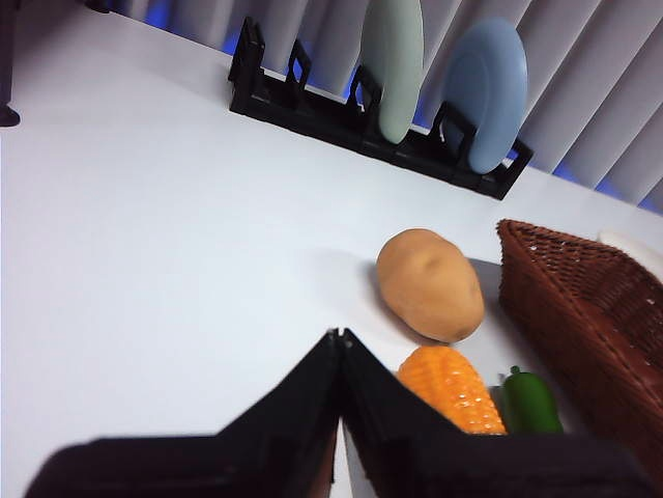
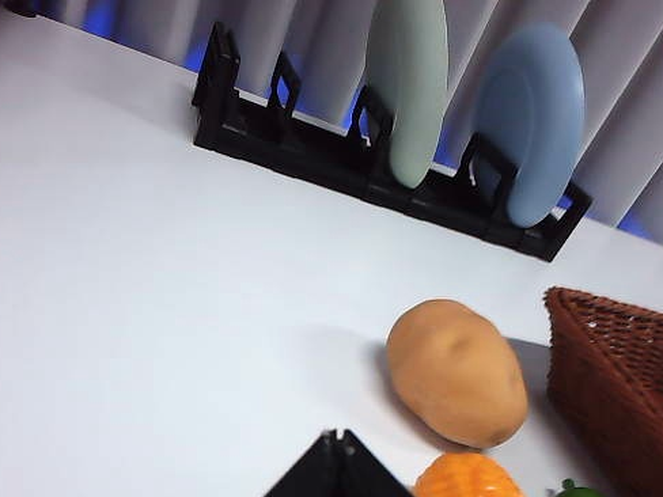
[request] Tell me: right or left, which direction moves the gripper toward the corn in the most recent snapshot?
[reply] right
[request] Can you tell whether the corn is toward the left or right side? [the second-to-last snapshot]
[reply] right
